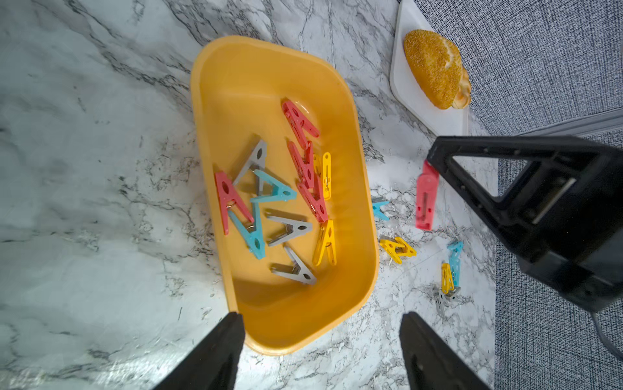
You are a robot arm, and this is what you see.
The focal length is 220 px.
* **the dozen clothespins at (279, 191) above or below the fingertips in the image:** above
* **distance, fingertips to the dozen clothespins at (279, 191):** 15.2 cm
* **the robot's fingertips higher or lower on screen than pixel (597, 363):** higher
